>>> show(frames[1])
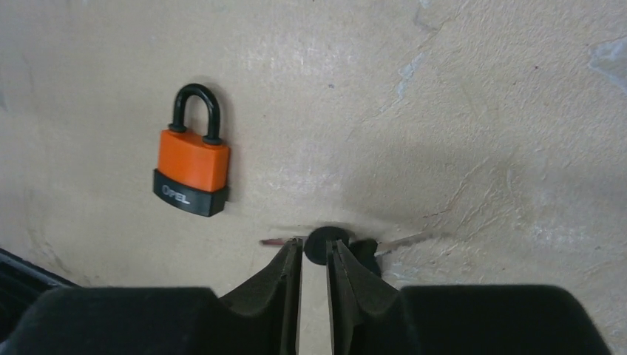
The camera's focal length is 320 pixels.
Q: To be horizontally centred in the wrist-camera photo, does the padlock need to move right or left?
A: Right.
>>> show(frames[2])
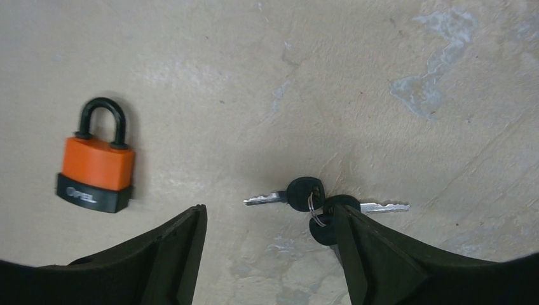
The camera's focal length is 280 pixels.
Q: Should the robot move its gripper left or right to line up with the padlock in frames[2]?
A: Left.
